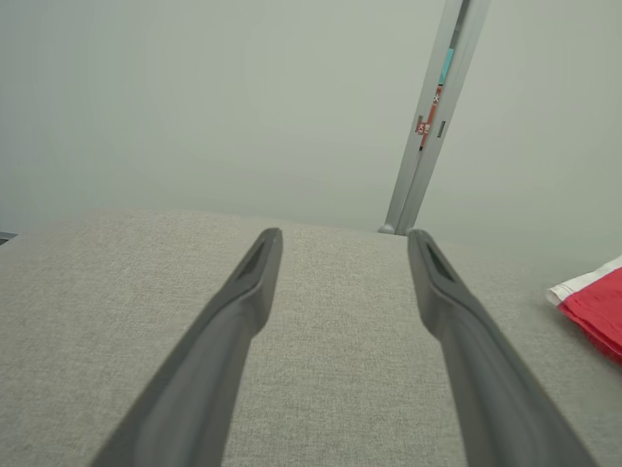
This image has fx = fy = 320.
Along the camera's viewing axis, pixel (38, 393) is 20.1cm out.
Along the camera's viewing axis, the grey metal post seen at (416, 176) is 70.0cm out.
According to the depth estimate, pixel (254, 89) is 62.5cm from the camera.
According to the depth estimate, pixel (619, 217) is 72.4cm from the camera.
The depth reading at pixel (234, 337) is 7.4cm.
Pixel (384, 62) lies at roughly 59.0cm from the camera.
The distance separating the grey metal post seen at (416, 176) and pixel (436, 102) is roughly 16.1cm.
